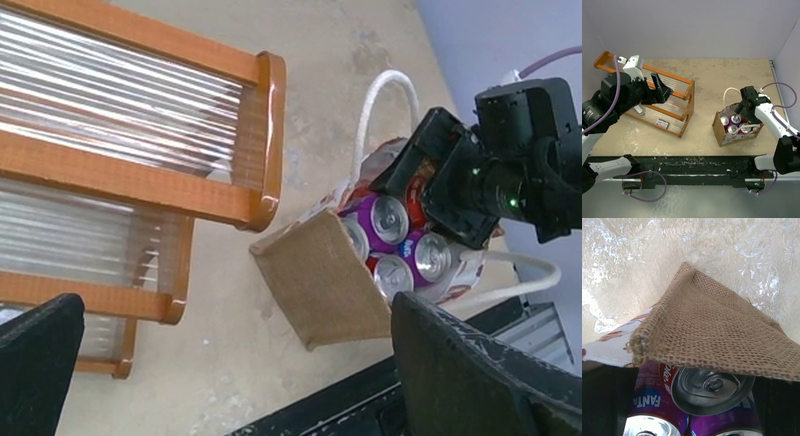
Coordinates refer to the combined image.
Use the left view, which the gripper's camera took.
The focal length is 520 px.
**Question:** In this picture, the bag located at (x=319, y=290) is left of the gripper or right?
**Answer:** right

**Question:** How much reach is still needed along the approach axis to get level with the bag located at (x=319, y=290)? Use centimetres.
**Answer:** 22.4

